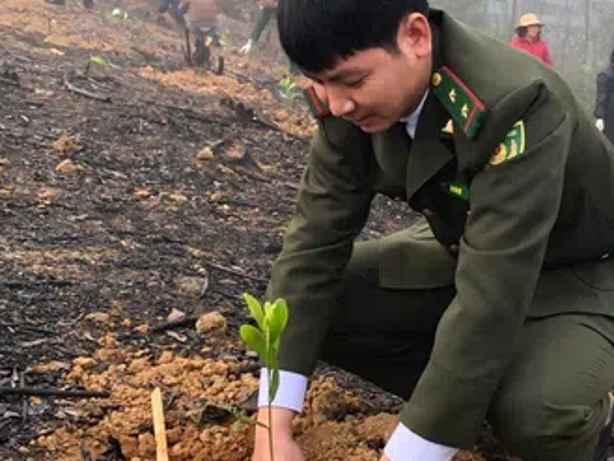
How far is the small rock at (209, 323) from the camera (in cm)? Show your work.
Endpoints: (195, 323), (227, 323)
Actual span: about 10.1 cm
Span in the image = 227 - 195 = 32 px
Focal length: about 820 px
Distance from the camera = focal length * actual span / span in the image = 820 * 10.1 / 32 = 258.8 cm
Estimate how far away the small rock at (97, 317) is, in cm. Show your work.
Endpoints: (84, 317), (111, 318)
Actual span: about 8.1 cm
Span in the image = sqrt((111 - 84)^2 + (318 - 317)^2) = 27 px
Distance from the camera = focal length * actual span / span in the image = 820 * 8.1 / 27 = 246.0 cm
